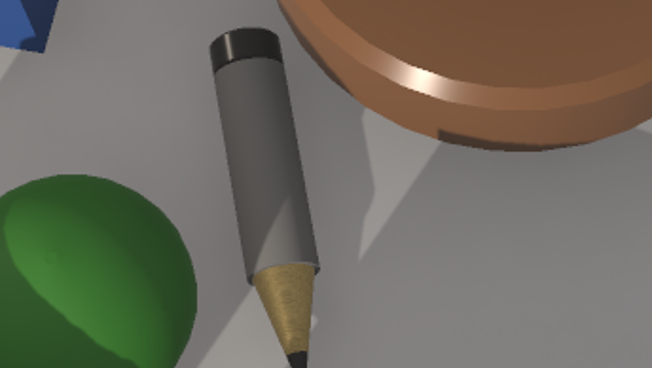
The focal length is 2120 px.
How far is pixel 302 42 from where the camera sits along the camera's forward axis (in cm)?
53.8

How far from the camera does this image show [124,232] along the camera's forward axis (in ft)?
1.56

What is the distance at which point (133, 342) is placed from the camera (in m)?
0.47

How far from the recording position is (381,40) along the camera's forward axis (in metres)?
0.51

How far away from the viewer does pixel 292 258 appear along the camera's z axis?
50.7 centimetres

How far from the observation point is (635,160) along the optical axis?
0.53 meters

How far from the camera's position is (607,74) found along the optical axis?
0.50 m

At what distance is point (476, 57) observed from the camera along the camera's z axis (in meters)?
0.50
